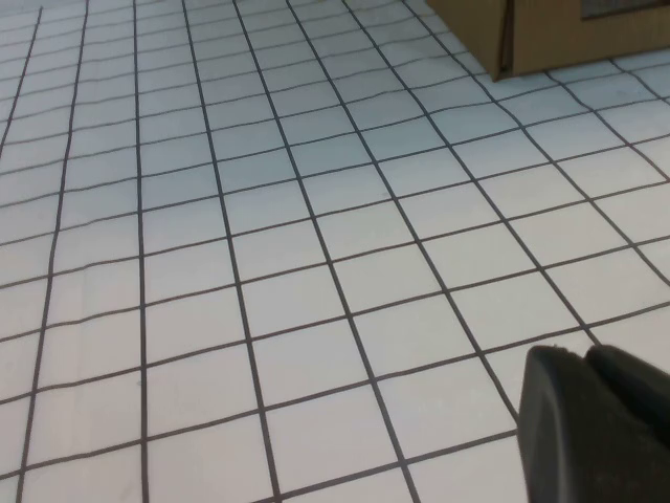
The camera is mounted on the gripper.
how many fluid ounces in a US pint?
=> 16 fluid ounces
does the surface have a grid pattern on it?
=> Yes, it's covered in a grid of crossing lines.
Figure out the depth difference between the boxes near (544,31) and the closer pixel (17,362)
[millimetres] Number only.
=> 122
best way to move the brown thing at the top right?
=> Grip it gently by its sides so the walls don't get crushed or dented.
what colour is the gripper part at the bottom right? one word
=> Black
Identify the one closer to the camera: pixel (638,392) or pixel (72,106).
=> pixel (638,392)
